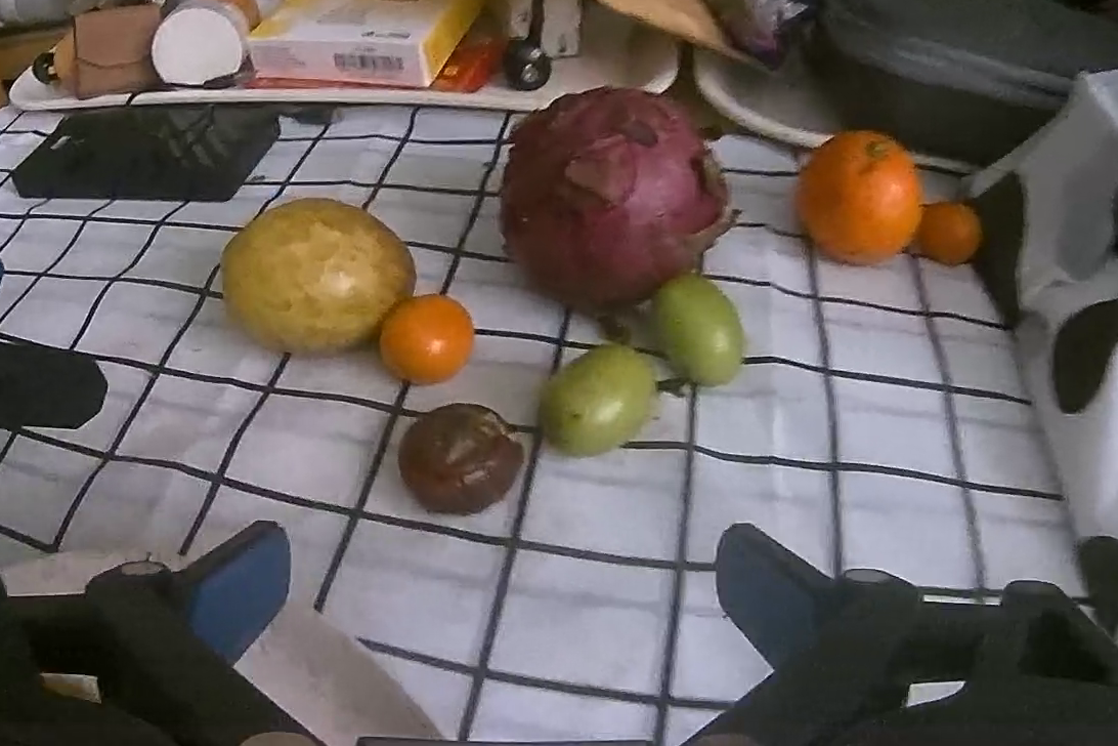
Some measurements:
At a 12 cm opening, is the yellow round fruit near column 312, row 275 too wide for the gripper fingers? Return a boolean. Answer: false
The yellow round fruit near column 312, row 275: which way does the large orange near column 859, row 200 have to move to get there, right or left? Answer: left
